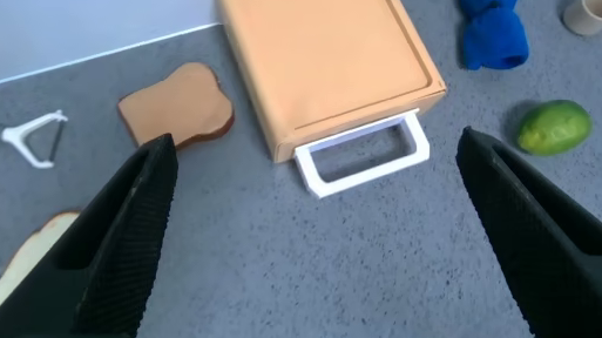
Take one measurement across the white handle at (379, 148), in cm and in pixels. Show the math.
Actual span ~ 14.7 cm
Opposite edges: (303, 174), (424, 134)
Apparent span = sqrt((424 - 303)**2 + (174 - 134)**2) = 127 px
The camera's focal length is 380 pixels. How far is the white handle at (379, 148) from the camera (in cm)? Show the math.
Distance from the camera = focal length * actual span / apparent span = 380 * 14.7 / 127 = 44.0 cm
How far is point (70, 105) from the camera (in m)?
0.449
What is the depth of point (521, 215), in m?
0.088
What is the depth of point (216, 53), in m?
0.486
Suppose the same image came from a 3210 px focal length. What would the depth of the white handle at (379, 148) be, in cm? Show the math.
Distance from the camera = focal length * actual span / apparent span = 3210 * 14.7 / 127 = 371.6 cm
